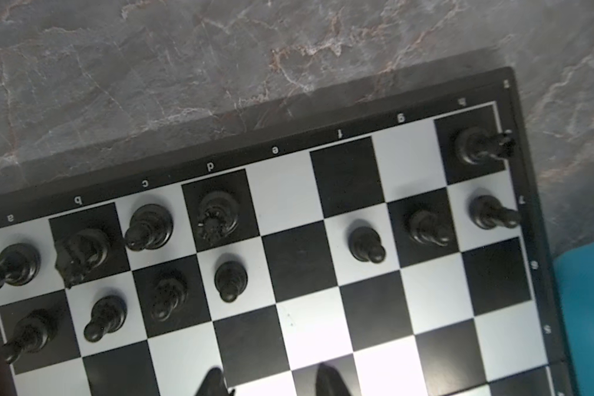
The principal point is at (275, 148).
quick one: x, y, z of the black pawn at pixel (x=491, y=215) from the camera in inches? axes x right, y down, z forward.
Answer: 4.0, 1.0, 7.3
